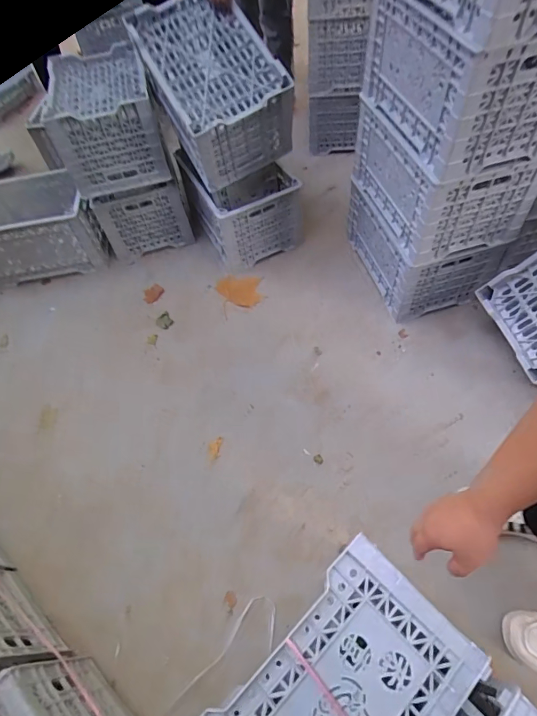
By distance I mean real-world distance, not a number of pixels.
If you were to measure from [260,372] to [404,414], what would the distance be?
0.407m

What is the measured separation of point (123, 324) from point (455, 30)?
3.513 feet

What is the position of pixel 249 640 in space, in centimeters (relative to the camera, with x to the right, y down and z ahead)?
(-3.8, 56.9, 84.0)

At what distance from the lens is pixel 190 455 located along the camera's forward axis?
1064 mm

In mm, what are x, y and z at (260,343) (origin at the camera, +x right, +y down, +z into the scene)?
(-23, -42, 1237)

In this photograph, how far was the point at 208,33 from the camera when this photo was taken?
1.078 metres

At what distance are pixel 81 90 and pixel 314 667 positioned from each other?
1516 millimetres

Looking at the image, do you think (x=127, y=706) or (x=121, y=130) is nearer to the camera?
(x=127, y=706)

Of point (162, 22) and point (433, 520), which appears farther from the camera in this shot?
point (162, 22)

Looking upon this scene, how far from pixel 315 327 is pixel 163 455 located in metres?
0.563

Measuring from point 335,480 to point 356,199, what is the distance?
83.4cm

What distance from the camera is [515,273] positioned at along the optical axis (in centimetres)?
102.8

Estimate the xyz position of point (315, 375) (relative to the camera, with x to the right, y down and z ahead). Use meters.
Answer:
(0.131, 0.050, 1.159)

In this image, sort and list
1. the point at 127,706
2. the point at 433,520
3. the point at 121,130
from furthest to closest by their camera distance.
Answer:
1. the point at 121,130
2. the point at 127,706
3. the point at 433,520

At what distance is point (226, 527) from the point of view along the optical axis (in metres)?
0.964

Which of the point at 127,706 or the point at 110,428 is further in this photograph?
the point at 110,428

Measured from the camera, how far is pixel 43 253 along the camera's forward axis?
1379 millimetres

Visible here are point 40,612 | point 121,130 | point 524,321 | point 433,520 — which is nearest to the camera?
point 433,520

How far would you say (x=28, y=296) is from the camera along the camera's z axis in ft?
4.597

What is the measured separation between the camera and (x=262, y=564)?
909 mm

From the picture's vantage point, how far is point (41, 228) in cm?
129.3

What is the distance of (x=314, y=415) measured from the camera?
109.3 centimetres

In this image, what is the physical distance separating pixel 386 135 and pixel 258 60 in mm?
377
